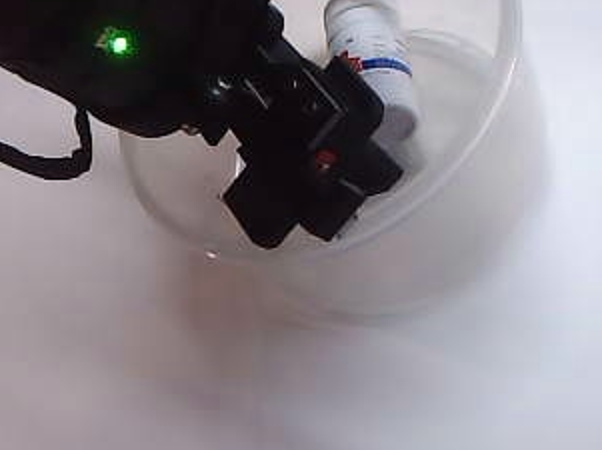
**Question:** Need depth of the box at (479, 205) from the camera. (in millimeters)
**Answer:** 361 millimeters

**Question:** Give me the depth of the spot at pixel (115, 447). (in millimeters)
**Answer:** 370 millimeters

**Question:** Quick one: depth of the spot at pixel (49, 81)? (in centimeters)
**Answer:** 24.7 centimeters

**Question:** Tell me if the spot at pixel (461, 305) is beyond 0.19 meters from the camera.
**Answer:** Yes

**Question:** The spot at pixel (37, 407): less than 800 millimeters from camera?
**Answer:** Yes

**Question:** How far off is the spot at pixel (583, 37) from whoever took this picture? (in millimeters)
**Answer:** 379 millimeters

